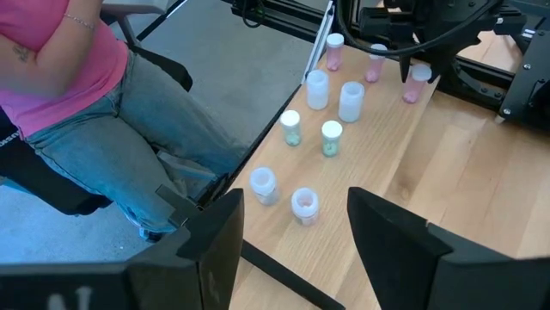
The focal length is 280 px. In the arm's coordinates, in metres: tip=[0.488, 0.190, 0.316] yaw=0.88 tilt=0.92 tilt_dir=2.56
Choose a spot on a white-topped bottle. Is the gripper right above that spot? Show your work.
White-topped bottle: pixel (304, 196)
Going straight down, the gripper lands at: (315, 282)
Error right in the picture ≈ -0.006 m
Error up in the picture ≈ 0.089 m
Picture right, in the arm's axes = (cos(yaw), sin(yaw)) = (cos(0.88), sin(0.88)) = (0.637, 0.771)
Picture up, in the arm's axes = (-sin(yaw), cos(yaw)) = (-0.771, 0.637)
Move = error right · picture right + error up · picture up = -0.006 · (0.637, 0.771) + 0.089 · (-0.771, 0.637) = (-0.072, 0.052) m
New position = tip + move = (0.488, 0.190) + (-0.072, 0.052) = (0.416, 0.242) m
Length of the move = √((-0.072)² + 0.052²) = 0.089 m
Lined up (within 0.02 m)? 0.089 ≥ 0.02, so no
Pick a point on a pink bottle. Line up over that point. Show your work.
Pink bottle: pixel (335, 40)
Going straight down, the gripper lands at: (315, 282)
Error right in the picture ≈ 0.058 m
Error up in the picture ≈ 0.358 m
Picture right, in the arm's axes = (cos(yaw), sin(yaw)) = (cos(0.88), sin(0.88)) = (0.637, 0.771)
Picture up, in the arm's axes = (-sin(yaw), cos(yaw)) = (-0.771, 0.637)
Move = error right · picture right + error up · picture up = 0.058 · (0.637, 0.771) + 0.358 · (-0.771, 0.637) = (-0.239, 0.273) m
New position = tip + move = (0.488, 0.190) + (-0.239, 0.273) = (0.249, 0.463) m
Length of the move = √((-0.239)² + 0.273²) = 0.363 m
Lined up already (within 0.02 m)? 0.363 ≥ 0.02, so no
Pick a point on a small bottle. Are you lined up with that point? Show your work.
Small bottle: pixel (421, 71)
Going straight down, the gripper lands at: (315, 282)
Error right in the picture ≈ 0.170 m
Error up in the picture ≈ 0.265 m
Picture right, in the arm's axes = (cos(yaw), sin(yaw)) = (cos(0.88), sin(0.88)) = (0.637, 0.771)
Picture up, in the arm's axes = (-sin(yaw), cos(yaw)) = (-0.771, 0.637)
Move = error right · picture right + error up · picture up = 0.170 · (0.637, 0.771) + 0.265 · (-0.771, 0.637) = (-0.096, 0.300) m
New position = tip + move = (0.488, 0.190) + (-0.096, 0.300) = (0.392, 0.490) m
Length of the move = √((-0.096)² + 0.300²) = 0.315 m
Lined up (within 0.02 m)? 0.315 ≥ 0.02, so no
